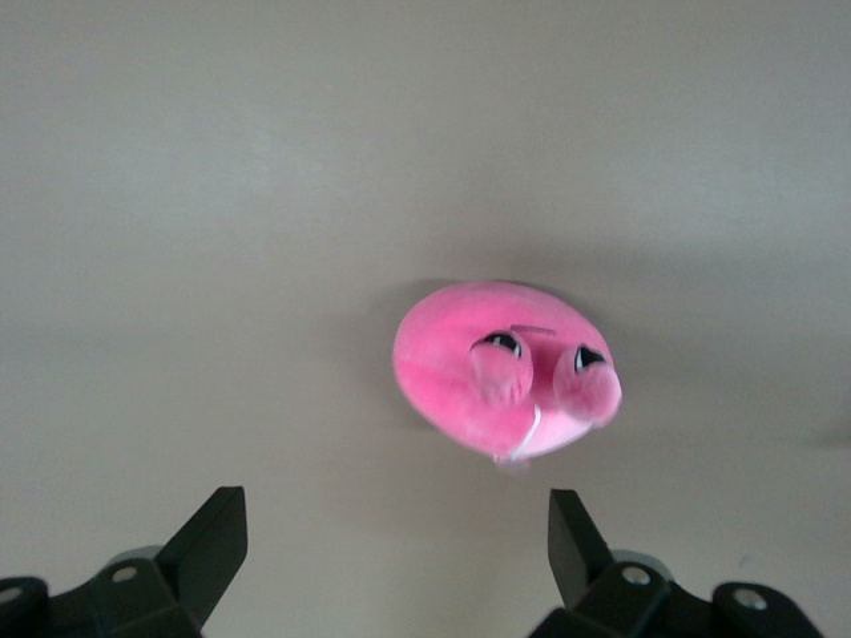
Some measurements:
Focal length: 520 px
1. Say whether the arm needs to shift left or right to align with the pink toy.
right
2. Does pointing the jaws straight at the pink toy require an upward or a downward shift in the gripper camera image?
up
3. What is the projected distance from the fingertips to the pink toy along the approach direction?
0.174 metres
